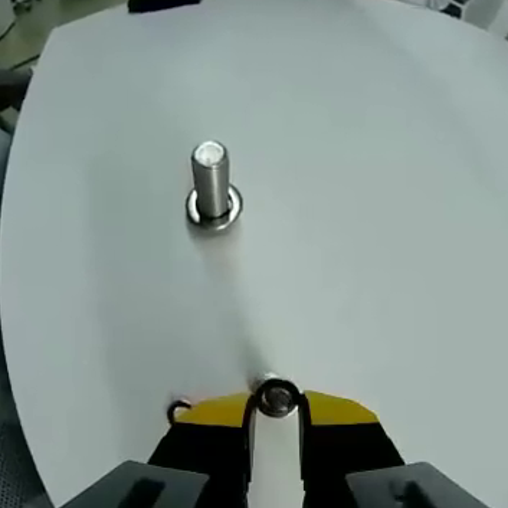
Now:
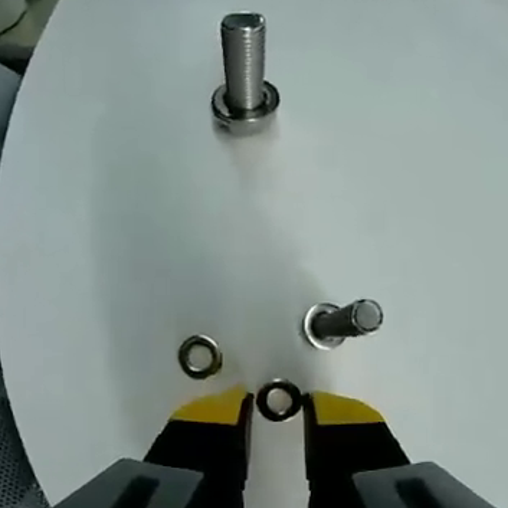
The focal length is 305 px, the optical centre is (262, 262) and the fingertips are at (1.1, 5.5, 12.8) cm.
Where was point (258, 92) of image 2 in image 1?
[224, 203]
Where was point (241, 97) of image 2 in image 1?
[209, 208]
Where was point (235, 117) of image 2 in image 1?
[205, 222]
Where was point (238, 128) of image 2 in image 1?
[208, 231]
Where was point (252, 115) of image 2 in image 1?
[219, 222]
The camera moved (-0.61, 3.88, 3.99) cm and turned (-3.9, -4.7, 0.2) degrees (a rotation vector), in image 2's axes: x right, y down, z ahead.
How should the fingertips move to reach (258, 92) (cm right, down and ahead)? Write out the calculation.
Match in image 1: (224, 203)
Lens distortion: too large to triangulate
Estimated depth: about 13.7 cm
Right of the camera: about -0.2 cm
Down from the camera: about -8.5 cm
From the fingertips = (right, down, depth) - fingertips = (-0.2, -8.5, 13.7) - (1.1, 5.5, 12.8) = (-1.3, -14.0, 0.9) cm
Would closing now pinch that exact spot? no
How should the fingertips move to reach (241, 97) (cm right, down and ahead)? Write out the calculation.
Match in image 1: (209, 208)
Lens distortion: too large to triangulate
Estimated depth: about 13.7 cm
Right of the camera: about -1.1 cm
Down from the camera: about -8.3 cm
From the fingertips = (right, down, depth) - fingertips = (-1.1, -8.3, 13.7) - (1.1, 5.5, 12.8) = (-2.2, -13.8, 0.9) cm
Would closing now pinch that exact spot? no
